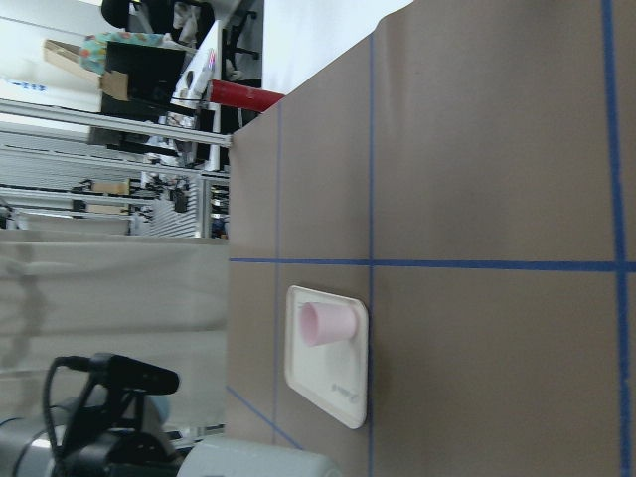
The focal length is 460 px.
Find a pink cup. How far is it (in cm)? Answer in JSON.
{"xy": [325, 322], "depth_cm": 75.6}
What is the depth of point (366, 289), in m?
0.782
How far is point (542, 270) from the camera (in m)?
0.490
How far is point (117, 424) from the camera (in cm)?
41.3
